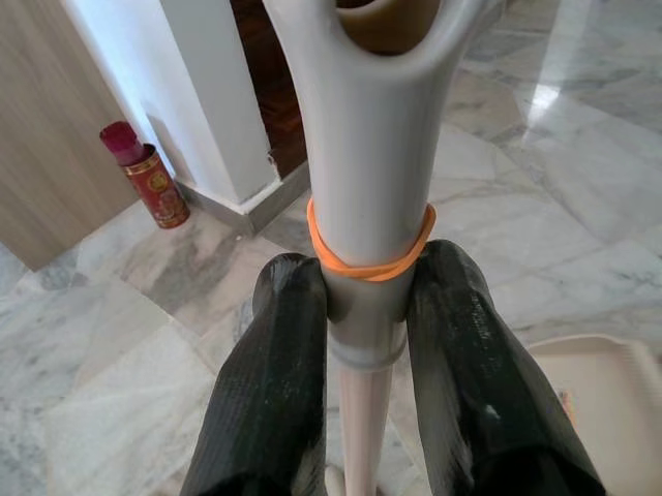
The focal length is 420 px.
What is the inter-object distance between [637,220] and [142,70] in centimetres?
129.7

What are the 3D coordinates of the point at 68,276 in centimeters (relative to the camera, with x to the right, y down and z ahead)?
(-76.1, 8.1, 119.4)

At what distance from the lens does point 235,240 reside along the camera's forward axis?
1.20m

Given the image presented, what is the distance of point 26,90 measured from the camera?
1.04m

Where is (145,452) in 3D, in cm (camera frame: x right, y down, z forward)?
(-38.6, 41.8, 85.1)

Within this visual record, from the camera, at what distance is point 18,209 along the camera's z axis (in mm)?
1129

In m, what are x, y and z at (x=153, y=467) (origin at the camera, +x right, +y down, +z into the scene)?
(-0.360, 0.439, 0.831)

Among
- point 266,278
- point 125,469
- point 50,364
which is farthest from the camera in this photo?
point 50,364

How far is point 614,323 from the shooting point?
0.90 metres

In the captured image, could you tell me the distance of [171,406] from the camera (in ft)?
2.97

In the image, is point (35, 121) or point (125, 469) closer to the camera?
point (125, 469)

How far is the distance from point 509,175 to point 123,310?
114.8 centimetres

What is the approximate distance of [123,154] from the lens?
1.09 metres

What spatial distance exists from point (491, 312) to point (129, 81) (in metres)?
1.24

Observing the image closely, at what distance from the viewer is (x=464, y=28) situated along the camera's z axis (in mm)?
62

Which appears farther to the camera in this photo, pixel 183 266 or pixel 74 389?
pixel 183 266

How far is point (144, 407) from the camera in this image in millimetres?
909

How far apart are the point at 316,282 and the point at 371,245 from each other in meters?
0.01

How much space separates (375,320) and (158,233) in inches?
50.91

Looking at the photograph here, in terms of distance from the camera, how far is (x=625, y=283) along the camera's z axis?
3.139 ft

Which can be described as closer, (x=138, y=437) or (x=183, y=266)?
(x=138, y=437)

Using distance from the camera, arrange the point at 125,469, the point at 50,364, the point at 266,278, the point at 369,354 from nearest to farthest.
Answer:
1. the point at 266,278
2. the point at 369,354
3. the point at 125,469
4. the point at 50,364

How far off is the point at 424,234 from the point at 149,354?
1049 mm
